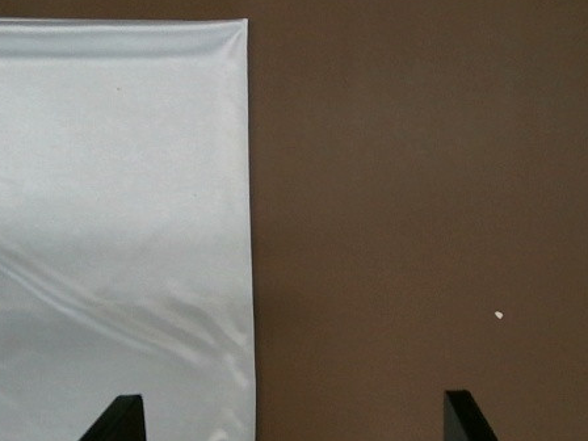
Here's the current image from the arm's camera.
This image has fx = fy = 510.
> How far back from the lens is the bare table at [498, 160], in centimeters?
55.7 cm.
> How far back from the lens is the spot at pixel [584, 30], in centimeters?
54.5 cm.
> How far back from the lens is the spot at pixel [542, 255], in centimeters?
55.7 cm.
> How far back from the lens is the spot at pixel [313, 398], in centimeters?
58.3 cm.
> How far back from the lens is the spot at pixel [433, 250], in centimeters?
56.5 cm.
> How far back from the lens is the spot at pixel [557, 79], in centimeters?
54.9 cm.
